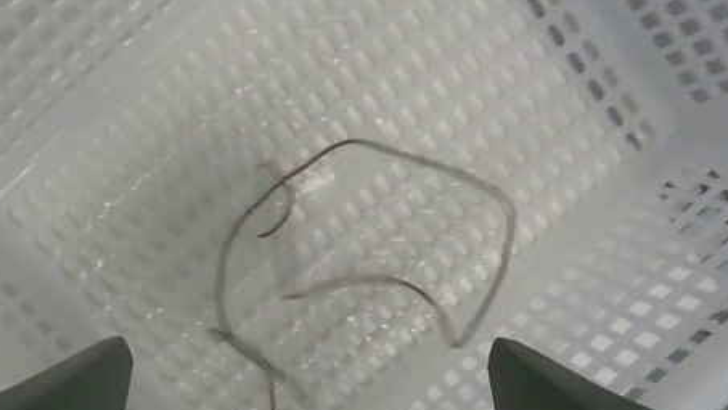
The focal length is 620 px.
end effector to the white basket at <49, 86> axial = 0.141m
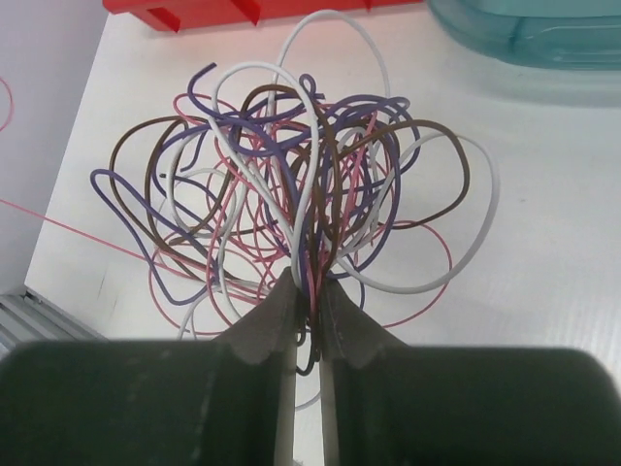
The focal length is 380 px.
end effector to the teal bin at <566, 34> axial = 0.139m
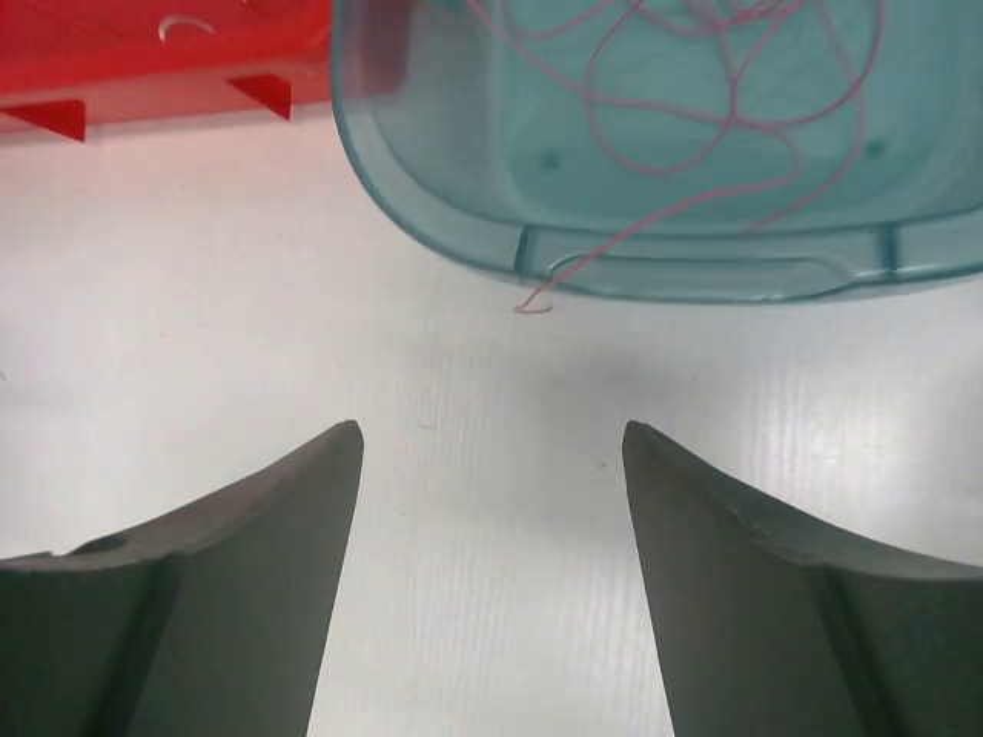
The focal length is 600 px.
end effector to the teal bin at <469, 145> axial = 0.184m
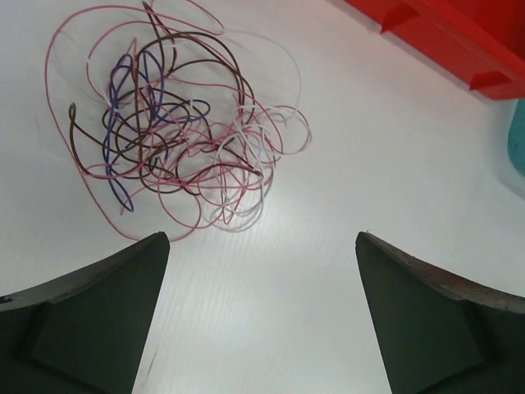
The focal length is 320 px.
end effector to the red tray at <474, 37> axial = 0.214m
